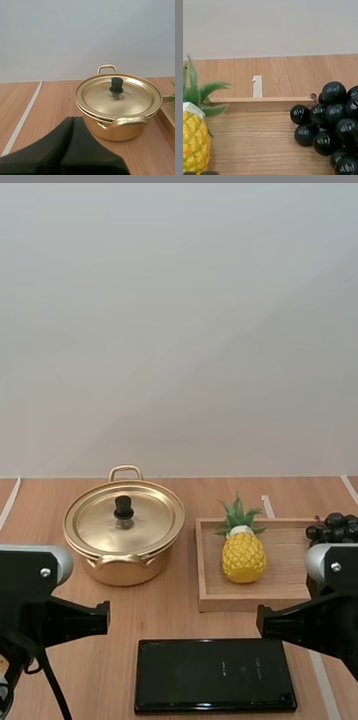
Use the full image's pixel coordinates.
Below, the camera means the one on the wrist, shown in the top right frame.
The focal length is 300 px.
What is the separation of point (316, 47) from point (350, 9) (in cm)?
7.4

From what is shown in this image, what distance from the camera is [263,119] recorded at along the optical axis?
0.34m

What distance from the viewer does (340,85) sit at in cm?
28.5

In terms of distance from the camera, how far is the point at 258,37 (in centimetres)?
47.9

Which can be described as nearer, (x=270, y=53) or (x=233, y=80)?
(x=233, y=80)

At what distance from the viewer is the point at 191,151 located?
0.23 meters

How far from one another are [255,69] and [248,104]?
0.396ft

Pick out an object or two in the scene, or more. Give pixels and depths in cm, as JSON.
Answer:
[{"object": "grapes", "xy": [349, 144], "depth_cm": 25.0}]

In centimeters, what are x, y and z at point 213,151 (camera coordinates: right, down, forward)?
(-5.9, 6.5, 29.9)

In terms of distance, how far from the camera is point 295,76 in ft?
1.44

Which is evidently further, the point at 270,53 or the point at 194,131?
the point at 270,53

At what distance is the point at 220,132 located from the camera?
0.32m

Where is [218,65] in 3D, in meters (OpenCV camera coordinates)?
(-0.083, -0.034, 0.470)

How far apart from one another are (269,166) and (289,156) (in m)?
0.02

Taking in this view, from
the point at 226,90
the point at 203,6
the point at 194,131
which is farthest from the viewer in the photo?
the point at 203,6

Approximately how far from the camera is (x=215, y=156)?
29.2 centimetres

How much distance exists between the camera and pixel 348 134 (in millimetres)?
251

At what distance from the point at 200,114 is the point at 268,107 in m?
0.10
